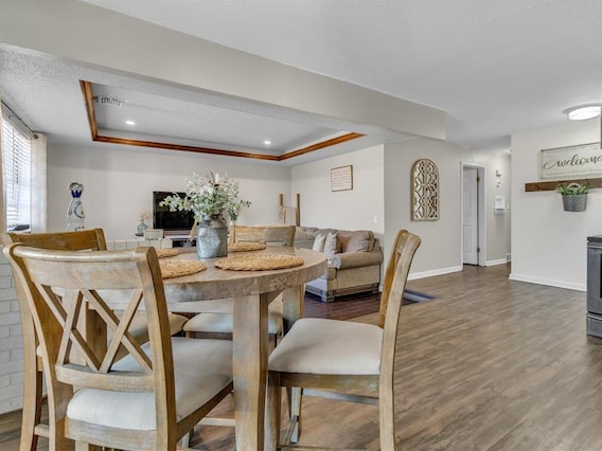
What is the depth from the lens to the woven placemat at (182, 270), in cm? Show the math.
Opposite edges: (160, 270), (206, 265)
Real size across the view ≈ 16.6 cm
Apparent size = √((206 - 160)² + (270 - 265)²) = 46 px
Focal length ≈ 320 px
Distance from the camera = focal length × real size / apparent size = 320 × 16.6 / 46 = 115.5 cm
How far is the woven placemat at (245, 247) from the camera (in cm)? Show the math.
Opposite edges: (227, 248), (266, 245)
Real size across the view ≈ 22.8 cm
Apparent size = √((266 - 227)² + (248 - 245)²) = 39 px
Distance from the camera = focal length × real size / apparent size = 320 × 22.8 / 39 = 187.1 cm
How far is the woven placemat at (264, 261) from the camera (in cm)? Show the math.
Opposite edges: (215, 262), (303, 262)
Real size across the view ≈ 35.6 cm
Apparent size = 303 - 215 = 88 px
Distance from the camera = focal length × real size / apparent size = 320 × 35.6 / 88 = 129.5 cm
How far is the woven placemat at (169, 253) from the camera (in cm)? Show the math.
Opposite edges: (156, 254), (179, 251)
Real size across the view ≈ 11.9 cm
Apparent size = √((179 - 156)² + (254 - 251)²) = 23 px
Distance from the camera = focal length × real size / apparent size = 320 × 11.9 / 23 = 165.6 cm
